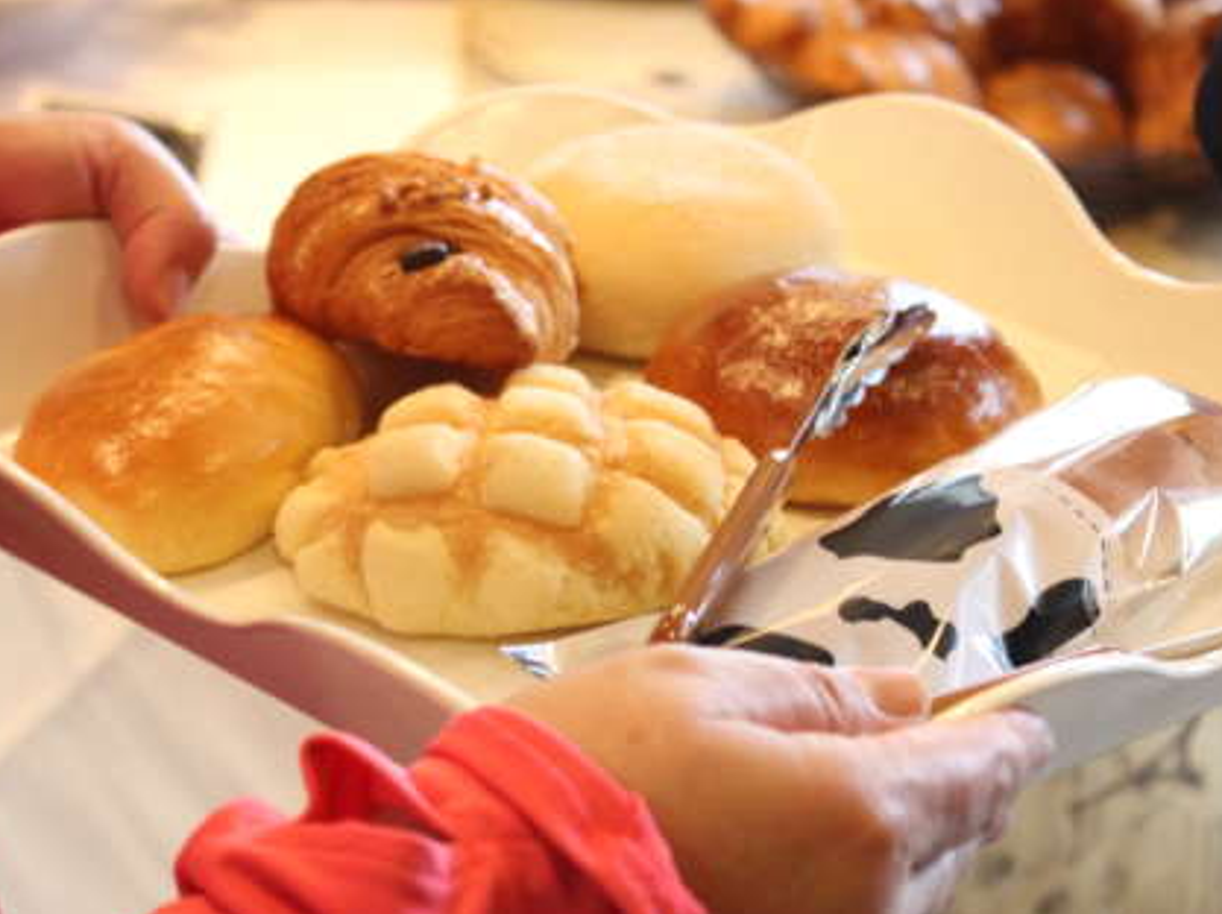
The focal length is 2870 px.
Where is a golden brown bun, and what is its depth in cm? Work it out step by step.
Pixel: (798, 353)
Edges: (657, 350), (1035, 405)
Apparent span = √((1035 - 657)² + (405 - 350)²) = 382 px
Actual span ≈ 9.5 cm
Distance = focal length · actual span / apparent span = 2870 · 9.5 / 382 = 71.4 cm
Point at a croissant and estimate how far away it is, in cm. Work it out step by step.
Pixel: (426, 262)
Edges: (273, 227), (575, 294)
Apparent span = √((575 - 273)² + (294 - 227)²) = 309 px
Actual span ≈ 7.7 cm
Distance = focal length · actual span / apparent span = 2870 · 7.7 / 309 = 71.5 cm
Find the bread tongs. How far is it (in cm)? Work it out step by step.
Pixel: (780, 467)
Edges: (657, 643), (918, 303)
Apparent span = √((918 - 657)² + (643 - 303)²) = 429 px
Actual span ≈ 9.6 cm
Distance = focal length · actual span / apparent span = 2870 · 9.6 / 429 = 64.2 cm
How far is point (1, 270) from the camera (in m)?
0.742
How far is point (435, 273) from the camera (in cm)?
70.2
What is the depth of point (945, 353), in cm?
70.8
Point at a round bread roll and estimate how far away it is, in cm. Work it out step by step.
Pixel: (511, 508)
Edges: (276, 543), (751, 467)
Apparent span = √((751 - 276)² + (543 - 467)²) = 481 px
Actual span ≈ 11.1 cm
Distance = focal length · actual span / apparent span = 2870 · 11.1 / 481 = 66.2 cm
